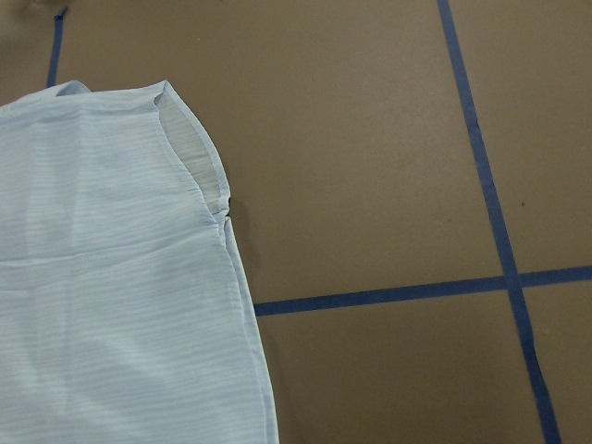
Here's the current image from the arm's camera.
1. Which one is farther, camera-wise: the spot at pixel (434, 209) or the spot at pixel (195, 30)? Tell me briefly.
Looks like the spot at pixel (195, 30).
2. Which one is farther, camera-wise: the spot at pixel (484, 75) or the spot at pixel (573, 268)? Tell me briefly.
Looks like the spot at pixel (484, 75).
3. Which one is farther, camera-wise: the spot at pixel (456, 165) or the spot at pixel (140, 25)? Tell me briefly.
Looks like the spot at pixel (140, 25).
